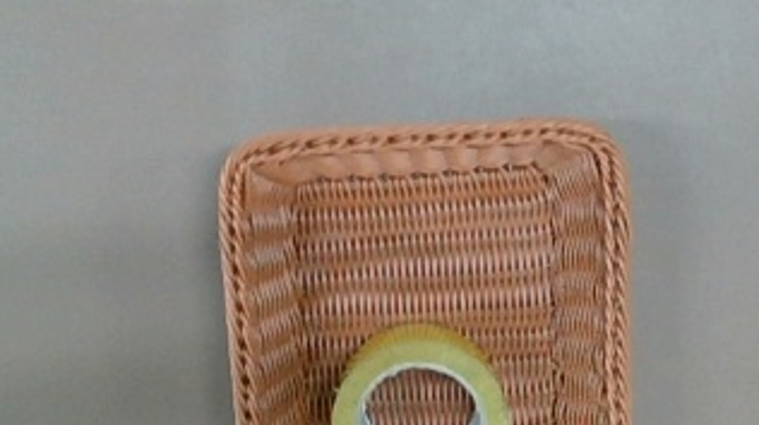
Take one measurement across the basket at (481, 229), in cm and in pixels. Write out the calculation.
True span ≈ 24.2 cm
Edge pixels: (236, 401), (627, 382)
Span in the image = √((627 − 236)² + (401 − 382)²) = 391 px
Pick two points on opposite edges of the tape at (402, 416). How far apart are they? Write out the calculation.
True span ≈ 11.1 cm
Edge pixels: (332, 416), (510, 416)
Span in the image = 510 − 332 = 178 px
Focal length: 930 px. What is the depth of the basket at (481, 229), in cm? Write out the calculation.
Distance from the camera = focal length × true span ÷ span in the image = 930 × 24.2 ÷ 391 = 57.6 cm
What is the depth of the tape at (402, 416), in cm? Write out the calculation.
Distance from the camera = focal length × true span ÷ span in the image = 930 × 11.1 ÷ 178 = 58.0 cm
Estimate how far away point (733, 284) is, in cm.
63.1
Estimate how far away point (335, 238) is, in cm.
60.8
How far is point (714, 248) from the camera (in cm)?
62.7
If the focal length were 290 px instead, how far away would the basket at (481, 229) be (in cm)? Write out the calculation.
Distance from the camera = focal length × true span ÷ span in the image = 290 × 24.2 ÷ 391 = 17.9 cm
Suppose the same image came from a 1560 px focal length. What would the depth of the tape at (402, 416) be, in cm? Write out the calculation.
Distance from the camera = focal length × true span ÷ span in the image = 1560 × 11.1 ÷ 178 = 97.3 cm
